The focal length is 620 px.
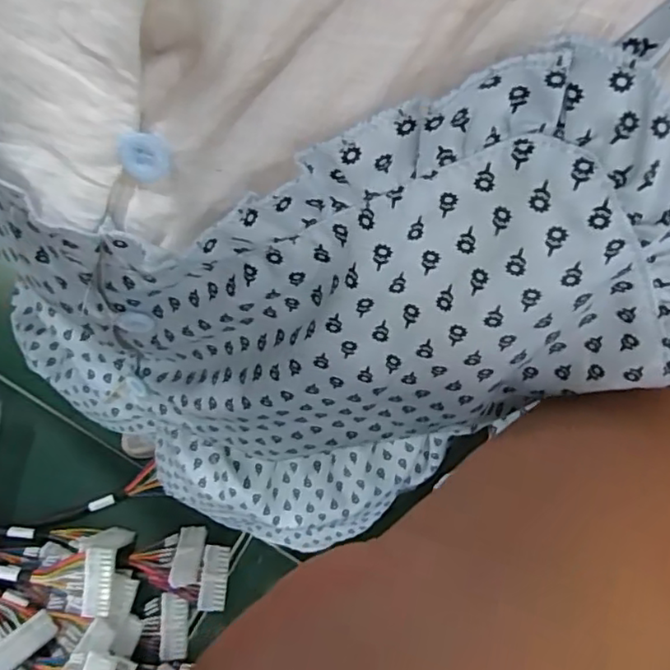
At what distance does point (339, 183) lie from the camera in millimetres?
147

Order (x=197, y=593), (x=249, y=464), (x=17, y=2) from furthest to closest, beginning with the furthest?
(x=197, y=593) → (x=249, y=464) → (x=17, y=2)

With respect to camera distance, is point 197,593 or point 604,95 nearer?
point 604,95

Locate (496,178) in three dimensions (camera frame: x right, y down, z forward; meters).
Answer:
(0.037, -0.036, 0.143)

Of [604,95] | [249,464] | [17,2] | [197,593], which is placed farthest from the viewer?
[197,593]

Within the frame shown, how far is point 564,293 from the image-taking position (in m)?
0.151

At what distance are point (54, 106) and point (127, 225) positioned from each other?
0.034 m

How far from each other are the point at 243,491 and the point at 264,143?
231mm

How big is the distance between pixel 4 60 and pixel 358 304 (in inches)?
4.15

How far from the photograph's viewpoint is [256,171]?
15.3 centimetres

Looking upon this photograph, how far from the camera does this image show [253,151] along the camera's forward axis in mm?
147

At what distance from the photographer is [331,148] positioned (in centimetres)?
13.6

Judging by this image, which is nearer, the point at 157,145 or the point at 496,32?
the point at 496,32

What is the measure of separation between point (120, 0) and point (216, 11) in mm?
20

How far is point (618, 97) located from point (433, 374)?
0.084 metres

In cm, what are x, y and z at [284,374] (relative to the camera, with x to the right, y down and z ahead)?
(-1.6, 1.2, 19.3)

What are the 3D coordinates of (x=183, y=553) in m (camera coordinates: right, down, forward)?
(-0.126, 0.182, 0.519)

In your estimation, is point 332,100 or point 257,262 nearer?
point 332,100

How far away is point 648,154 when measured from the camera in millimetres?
126

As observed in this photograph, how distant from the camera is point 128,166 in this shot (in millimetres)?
159

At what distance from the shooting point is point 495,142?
139mm

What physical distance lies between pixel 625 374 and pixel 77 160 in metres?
0.160

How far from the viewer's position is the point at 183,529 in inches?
21.14
